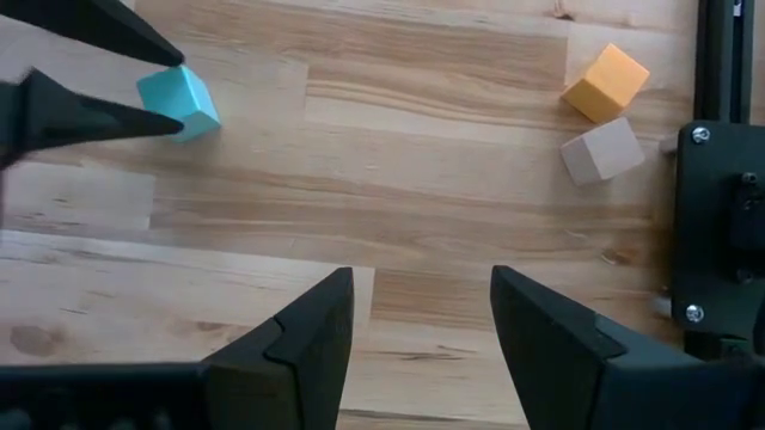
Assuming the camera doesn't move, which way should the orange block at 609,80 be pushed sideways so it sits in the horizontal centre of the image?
left
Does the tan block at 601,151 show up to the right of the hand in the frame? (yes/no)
yes
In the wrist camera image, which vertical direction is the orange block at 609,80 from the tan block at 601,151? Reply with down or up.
up
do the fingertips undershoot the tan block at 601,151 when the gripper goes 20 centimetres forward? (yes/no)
no
